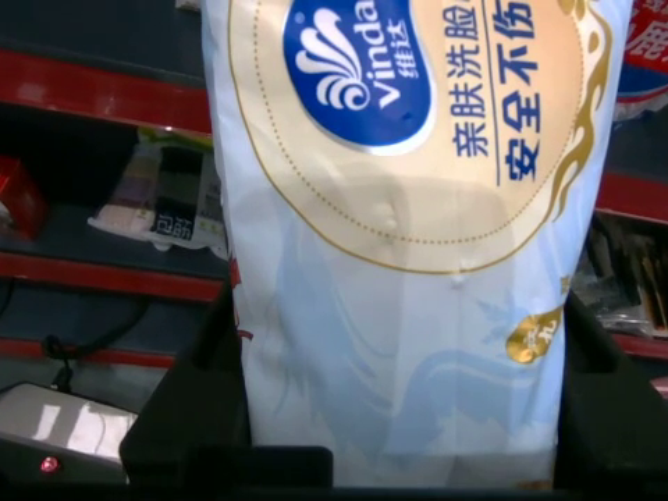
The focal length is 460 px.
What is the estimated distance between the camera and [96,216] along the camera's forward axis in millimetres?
721

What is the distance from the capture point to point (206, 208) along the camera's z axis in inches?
29.03

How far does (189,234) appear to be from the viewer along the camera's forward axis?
0.717m

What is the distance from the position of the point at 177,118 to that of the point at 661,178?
45.6cm

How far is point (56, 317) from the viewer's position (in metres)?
1.013

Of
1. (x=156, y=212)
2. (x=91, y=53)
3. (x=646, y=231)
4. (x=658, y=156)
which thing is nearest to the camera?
(x=91, y=53)

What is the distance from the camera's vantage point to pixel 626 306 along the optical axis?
0.821 meters

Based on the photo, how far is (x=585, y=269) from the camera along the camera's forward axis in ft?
2.705

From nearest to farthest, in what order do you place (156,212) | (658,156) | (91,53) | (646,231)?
(91,53) → (658,156) → (156,212) → (646,231)

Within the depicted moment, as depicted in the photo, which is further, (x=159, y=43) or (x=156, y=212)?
(x=156, y=212)

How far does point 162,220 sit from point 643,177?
0.630 meters

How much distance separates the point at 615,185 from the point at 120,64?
456mm

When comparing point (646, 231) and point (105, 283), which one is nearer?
point (105, 283)

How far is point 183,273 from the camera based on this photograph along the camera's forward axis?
0.732 metres

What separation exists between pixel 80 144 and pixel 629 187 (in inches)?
31.72

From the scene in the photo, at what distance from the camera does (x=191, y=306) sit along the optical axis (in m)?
1.084

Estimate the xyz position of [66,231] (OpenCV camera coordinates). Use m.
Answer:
(-0.419, -0.029, 0.723)

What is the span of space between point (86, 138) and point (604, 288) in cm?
95.6

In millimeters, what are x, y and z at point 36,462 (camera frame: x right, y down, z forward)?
(-522, 373, 810)

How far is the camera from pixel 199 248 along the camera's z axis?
729mm

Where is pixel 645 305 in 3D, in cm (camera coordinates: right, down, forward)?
(59.1, 10.5, 84.1)

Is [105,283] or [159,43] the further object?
[105,283]

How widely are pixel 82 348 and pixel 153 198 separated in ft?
1.567
